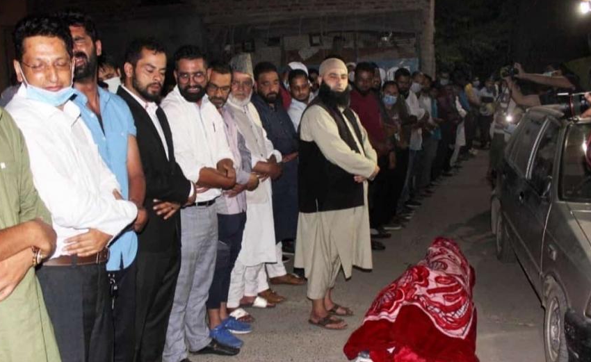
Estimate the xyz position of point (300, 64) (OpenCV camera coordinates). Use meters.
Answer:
(0.06, -1.64, 9.29)

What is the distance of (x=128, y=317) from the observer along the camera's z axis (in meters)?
3.64

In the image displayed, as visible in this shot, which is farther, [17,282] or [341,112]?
[341,112]

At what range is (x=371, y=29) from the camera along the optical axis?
1705 cm

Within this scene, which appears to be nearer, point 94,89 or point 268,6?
point 94,89

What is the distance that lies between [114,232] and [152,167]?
1103 mm

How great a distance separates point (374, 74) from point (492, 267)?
3.05 meters

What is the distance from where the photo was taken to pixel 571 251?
4602mm

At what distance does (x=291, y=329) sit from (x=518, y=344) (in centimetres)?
195

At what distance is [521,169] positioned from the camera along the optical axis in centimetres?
672

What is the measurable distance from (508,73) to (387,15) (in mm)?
7536

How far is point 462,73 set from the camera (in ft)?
61.0

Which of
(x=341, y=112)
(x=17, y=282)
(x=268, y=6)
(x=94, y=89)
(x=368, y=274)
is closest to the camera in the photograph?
(x=17, y=282)

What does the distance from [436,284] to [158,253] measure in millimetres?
1971

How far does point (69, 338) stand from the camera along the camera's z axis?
2873mm

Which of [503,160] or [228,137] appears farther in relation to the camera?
[503,160]

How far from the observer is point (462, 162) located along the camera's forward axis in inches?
726

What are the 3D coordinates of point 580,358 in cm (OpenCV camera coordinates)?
(183, 115, 424)

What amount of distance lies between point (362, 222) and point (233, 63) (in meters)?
2.05

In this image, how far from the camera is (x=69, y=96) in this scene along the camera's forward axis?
2.87 meters

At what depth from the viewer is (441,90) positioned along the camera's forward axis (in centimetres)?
1471

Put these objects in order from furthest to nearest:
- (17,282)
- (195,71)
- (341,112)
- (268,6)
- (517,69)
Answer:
(268,6), (517,69), (341,112), (195,71), (17,282)

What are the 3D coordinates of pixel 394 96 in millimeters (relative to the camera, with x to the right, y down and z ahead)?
(1533, -1302, 10224)
